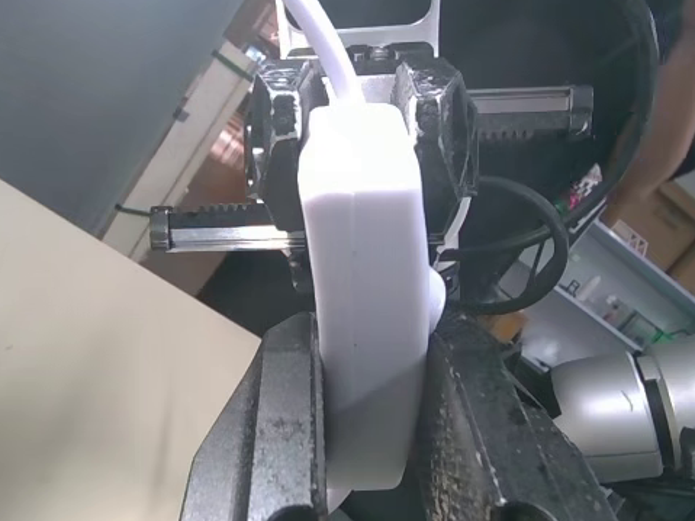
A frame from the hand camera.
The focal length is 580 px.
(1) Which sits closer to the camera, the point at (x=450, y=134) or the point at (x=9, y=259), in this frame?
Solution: The point at (x=450, y=134).
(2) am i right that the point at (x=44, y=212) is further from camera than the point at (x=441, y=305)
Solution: Yep.
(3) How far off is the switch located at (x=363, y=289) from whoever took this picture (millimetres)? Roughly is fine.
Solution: 73 mm.
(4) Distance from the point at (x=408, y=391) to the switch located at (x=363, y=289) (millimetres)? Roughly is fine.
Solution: 17 mm.
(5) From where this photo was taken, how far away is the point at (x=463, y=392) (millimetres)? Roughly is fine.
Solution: 69 mm.
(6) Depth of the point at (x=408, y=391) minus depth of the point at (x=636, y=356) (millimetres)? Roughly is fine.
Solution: -216 mm.
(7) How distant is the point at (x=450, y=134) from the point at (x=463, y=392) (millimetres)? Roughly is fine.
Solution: 40 mm.
